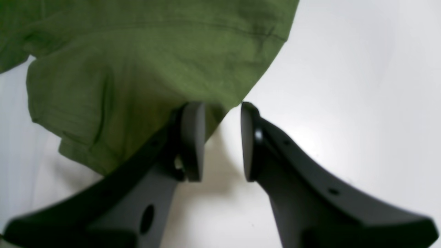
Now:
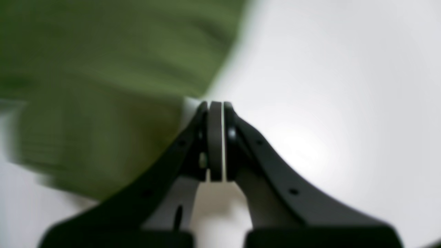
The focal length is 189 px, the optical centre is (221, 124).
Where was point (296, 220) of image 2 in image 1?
on the gripper
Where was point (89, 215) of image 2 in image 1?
on the gripper
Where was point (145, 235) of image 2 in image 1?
on the gripper
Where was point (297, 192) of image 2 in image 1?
on the gripper
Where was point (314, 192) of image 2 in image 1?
on the gripper
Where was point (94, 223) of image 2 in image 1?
on the gripper
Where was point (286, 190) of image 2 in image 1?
on the gripper
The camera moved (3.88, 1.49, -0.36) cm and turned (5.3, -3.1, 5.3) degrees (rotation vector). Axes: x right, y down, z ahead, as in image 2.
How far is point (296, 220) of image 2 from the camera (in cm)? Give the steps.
Match in image 1: it moves with the camera, so can't triangulate
Depth ≈ 5.0 cm
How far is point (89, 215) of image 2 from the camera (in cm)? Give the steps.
Match in image 1: it moves with the camera, so can't triangulate
Depth ≈ 5.0 cm
